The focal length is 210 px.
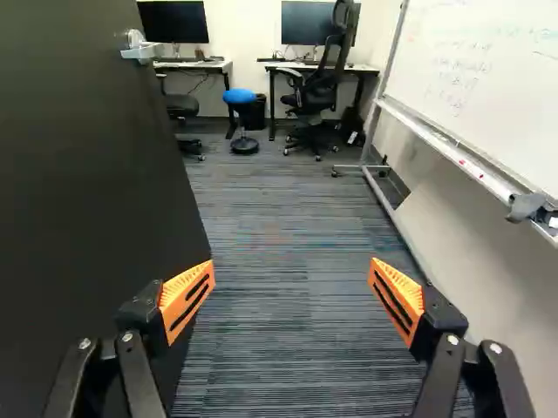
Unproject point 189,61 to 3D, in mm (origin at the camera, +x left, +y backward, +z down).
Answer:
(1104, -2335, -1806)

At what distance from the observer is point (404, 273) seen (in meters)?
1.214

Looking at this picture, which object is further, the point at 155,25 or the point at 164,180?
the point at 155,25

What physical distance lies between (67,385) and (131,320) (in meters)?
0.035

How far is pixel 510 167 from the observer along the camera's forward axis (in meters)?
0.677

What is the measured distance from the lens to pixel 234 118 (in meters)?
2.840

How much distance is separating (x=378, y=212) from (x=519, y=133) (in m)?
1.003

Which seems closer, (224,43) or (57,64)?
(57,64)

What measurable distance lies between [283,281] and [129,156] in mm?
895

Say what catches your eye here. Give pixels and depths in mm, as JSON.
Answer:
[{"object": "blue stool", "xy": [240, 97], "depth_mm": 1912}, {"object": "silver handle", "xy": [139, 47], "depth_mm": 549}, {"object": "black chair", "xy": [317, 86], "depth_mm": 1884}, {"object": "whiteboard", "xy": [487, 79], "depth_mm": 746}]

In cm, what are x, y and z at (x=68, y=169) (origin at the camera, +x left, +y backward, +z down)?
(37.3, -34.7, -8.6)

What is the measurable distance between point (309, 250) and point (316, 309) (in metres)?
0.379

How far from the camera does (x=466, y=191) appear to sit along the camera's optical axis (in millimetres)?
1012

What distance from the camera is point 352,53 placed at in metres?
2.511

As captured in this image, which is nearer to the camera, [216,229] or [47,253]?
[47,253]

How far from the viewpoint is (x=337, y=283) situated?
3.770 ft

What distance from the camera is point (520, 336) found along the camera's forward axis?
735mm

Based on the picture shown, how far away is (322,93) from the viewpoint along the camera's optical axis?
1978mm
